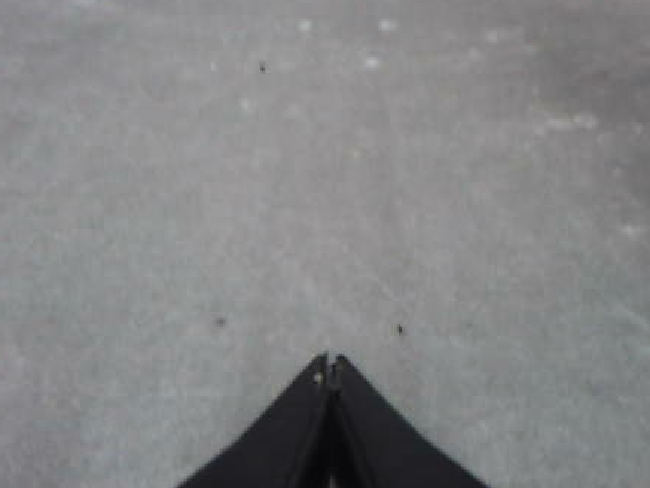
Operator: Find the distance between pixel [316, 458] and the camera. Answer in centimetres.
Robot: 10.7 centimeters
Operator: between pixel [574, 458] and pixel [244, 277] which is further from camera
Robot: pixel [244, 277]
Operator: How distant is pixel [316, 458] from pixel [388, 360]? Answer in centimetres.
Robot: 15.3 centimeters
